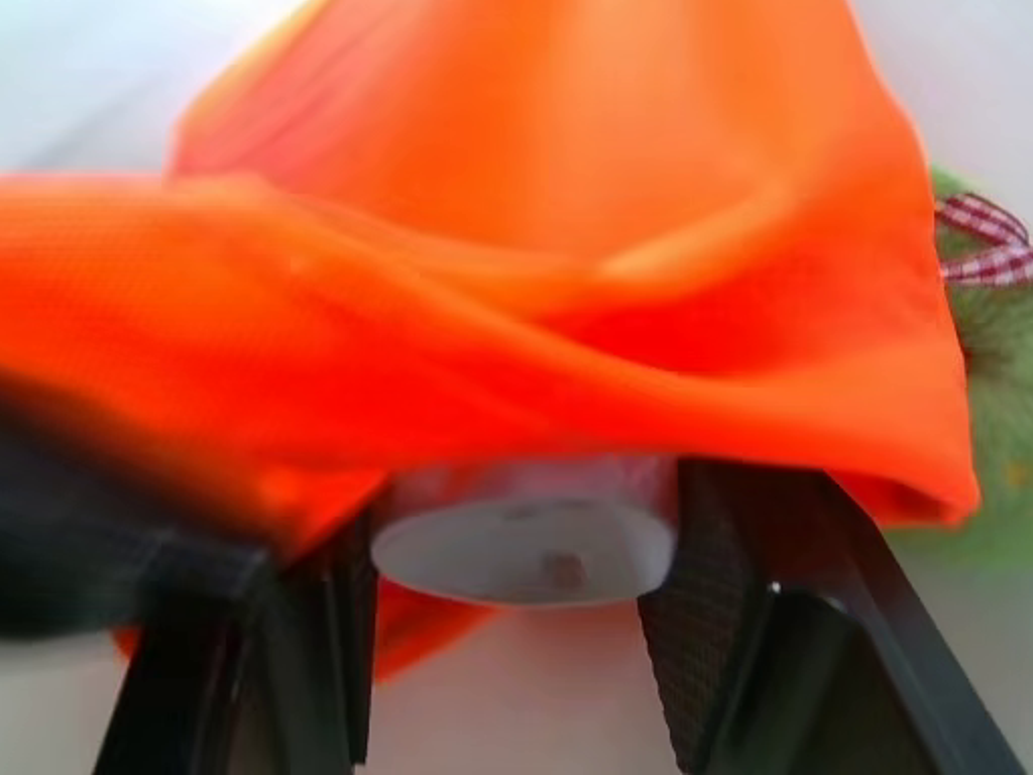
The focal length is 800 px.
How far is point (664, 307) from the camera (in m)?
0.069
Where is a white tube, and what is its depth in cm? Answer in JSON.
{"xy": [527, 543], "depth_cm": 7.1}
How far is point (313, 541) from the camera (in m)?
0.062
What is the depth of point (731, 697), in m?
0.063
